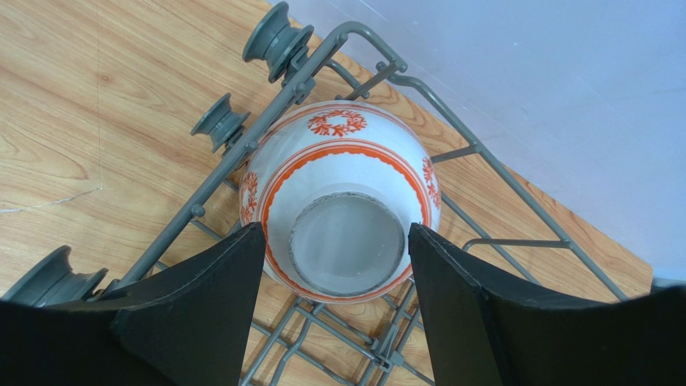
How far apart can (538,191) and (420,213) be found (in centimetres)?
22.8

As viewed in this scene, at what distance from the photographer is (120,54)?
0.617ft

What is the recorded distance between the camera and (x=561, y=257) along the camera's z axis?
12.86 inches

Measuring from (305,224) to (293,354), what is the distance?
0.118 metres

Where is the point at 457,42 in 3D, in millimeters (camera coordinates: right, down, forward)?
(69, -87, 199)

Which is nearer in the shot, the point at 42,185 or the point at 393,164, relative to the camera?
the point at 393,164

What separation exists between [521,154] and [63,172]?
310 millimetres

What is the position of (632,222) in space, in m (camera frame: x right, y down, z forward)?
(0.271, 0.028, 0.315)

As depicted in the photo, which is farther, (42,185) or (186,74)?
(186,74)

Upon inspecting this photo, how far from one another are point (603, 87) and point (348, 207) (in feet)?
0.543

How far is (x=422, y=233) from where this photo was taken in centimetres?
13.0

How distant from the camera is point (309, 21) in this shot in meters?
0.228

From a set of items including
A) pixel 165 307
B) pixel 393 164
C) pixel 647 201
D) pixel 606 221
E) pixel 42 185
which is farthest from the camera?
pixel 606 221

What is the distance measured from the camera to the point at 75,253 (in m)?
0.173

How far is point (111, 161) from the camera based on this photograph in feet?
0.599

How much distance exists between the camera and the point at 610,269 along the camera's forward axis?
1.178 ft

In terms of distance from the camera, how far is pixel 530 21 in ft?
0.556
